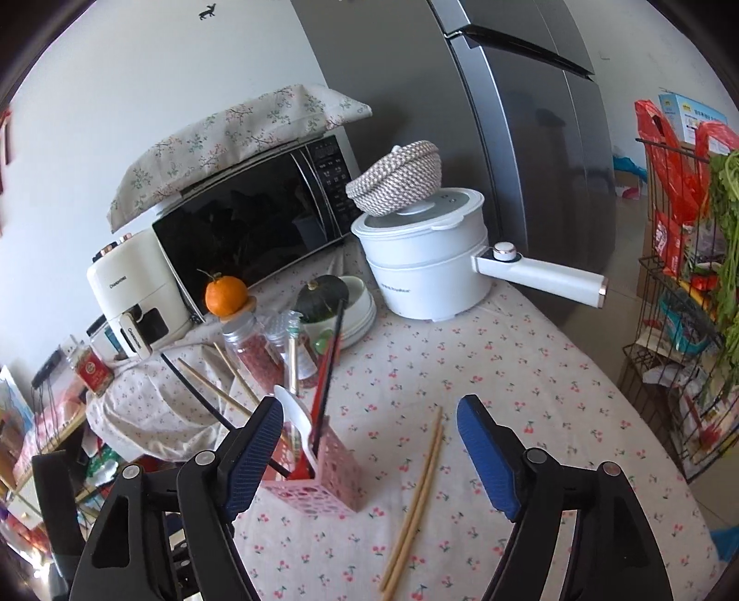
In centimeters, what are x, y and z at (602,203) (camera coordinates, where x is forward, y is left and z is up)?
(69.3, -82.3, 43.2)

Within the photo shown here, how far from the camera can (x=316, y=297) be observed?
48.2 centimetres

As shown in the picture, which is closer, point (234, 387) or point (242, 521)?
point (242, 521)

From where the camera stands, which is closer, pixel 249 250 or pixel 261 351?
pixel 261 351

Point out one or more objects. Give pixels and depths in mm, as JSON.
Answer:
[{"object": "pink perforated utensil holder", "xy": [318, 485], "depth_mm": 215}]

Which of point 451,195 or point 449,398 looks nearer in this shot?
point 449,398

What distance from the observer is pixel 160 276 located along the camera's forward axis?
1.763ft

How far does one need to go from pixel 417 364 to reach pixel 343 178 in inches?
17.40

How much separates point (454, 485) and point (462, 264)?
1.007 feet

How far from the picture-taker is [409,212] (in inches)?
17.28

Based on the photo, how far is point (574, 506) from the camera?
0.186ft

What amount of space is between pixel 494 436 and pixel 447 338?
370mm

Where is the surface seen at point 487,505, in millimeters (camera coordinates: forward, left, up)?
(226, -116, -180)

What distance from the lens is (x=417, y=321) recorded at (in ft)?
1.656

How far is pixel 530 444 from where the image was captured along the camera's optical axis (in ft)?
0.853

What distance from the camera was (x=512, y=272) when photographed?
365 mm

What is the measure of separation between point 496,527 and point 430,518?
0.068 meters

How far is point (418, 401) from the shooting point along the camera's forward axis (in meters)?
0.368
